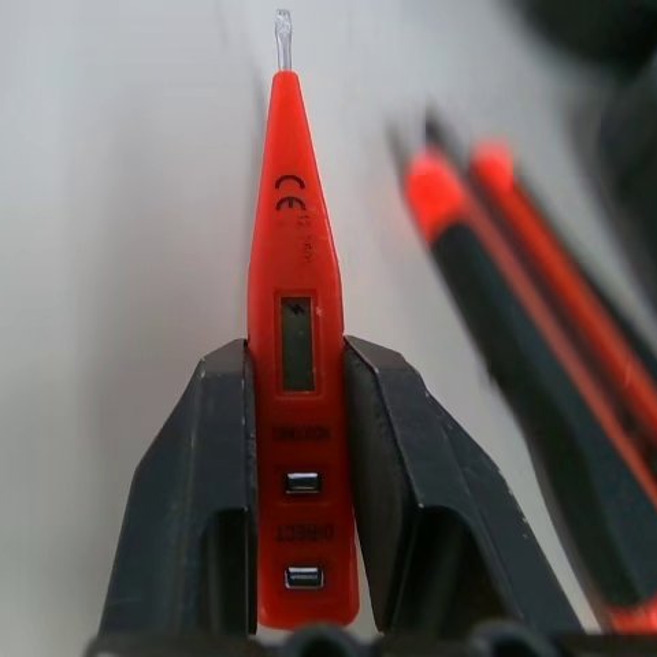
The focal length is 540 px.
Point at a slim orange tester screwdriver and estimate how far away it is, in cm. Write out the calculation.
Position in the image: (285, 273)
Edges: (247, 321), (343, 318)
Size in pixels = sqrt((343 - 247)**2 + (321 - 318)**2) = 96 px
Real size ~ 1.6 cm
Depth = focal length * real size / size in pixels = 540 * 1.6 / 96 = 9.0 cm
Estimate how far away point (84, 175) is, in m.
0.135
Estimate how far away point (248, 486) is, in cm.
6.1
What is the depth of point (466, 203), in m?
0.134
